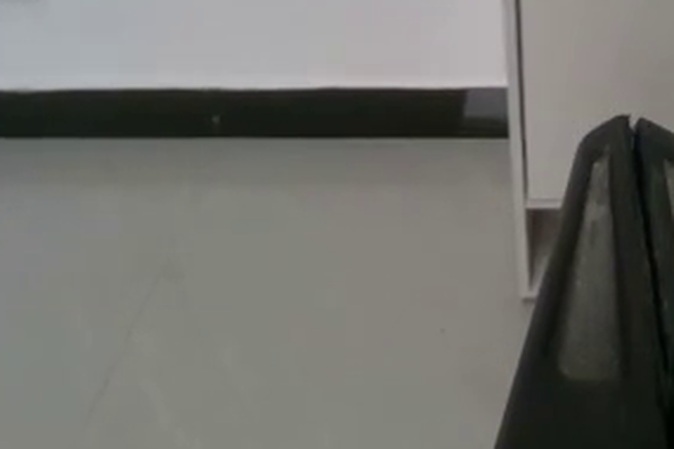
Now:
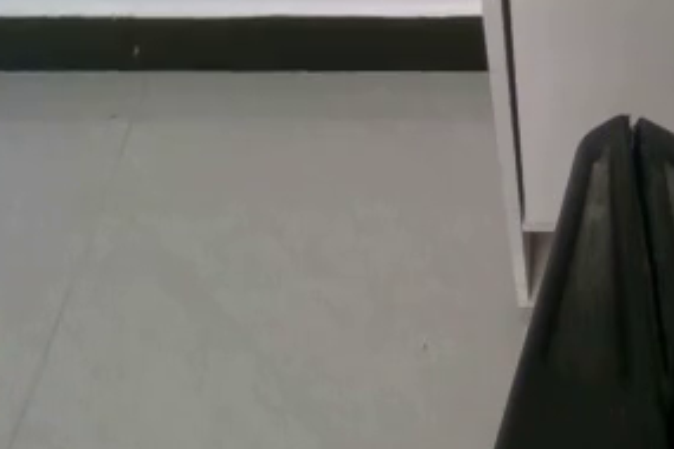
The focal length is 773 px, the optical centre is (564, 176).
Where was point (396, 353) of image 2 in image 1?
[423, 334]
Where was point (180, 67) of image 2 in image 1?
[250, 130]
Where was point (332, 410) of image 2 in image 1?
[371, 375]
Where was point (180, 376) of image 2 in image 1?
[246, 352]
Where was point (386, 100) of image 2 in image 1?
[414, 155]
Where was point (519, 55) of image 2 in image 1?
[531, 44]
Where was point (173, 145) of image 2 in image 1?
[242, 188]
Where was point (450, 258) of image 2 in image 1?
[467, 266]
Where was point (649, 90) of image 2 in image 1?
[619, 74]
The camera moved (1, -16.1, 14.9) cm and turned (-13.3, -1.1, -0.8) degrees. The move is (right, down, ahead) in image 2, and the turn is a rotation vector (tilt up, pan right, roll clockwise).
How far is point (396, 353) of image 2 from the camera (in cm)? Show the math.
Same point in image 1: (423, 334)
Lens distortion: small
Without the rotation = (423, 334) rotated by (13.3, 1.1, 0.8) degrees = (440, 150)
Disparity in y = 150 - 353 = -203 px
Pixels from centre = 150 - 176 = -26 px
Depth = (focal length * move down - pixels from centre * move ahead) / disparity = (773 * (-16.1) - (-26) * 14.9) / (-203) = (-12445.3 - (-387.4)) / (-203) = -12057.9 / (-203) = 59.4 cm
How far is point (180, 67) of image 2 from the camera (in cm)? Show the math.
Same point in image 1: (250, 130)
Lens distortion: small
Without the rotation = (250, 130) rotated by (13.3, 1.1, 0.8) degrees = (256, -59)
Disparity in y = -59 - 67 = -126 px
Pixels from centre = -59 - 176 = -235 px
Depth = (focal length * move down - pixels from centre * move ahead) / disparity = (773 * (-16.1) - (-235) * 14.9) / (-126) = (-12445.3 - (-3501.5)) / (-126) = -8943.8 / (-126) = 71.0 cm
